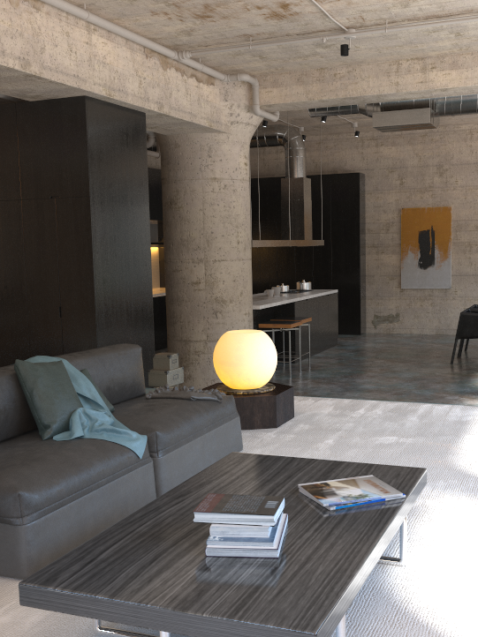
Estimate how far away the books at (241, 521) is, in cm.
254.9
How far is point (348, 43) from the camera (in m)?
7.09
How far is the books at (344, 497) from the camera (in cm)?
296.9
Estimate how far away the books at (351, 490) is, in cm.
296.9
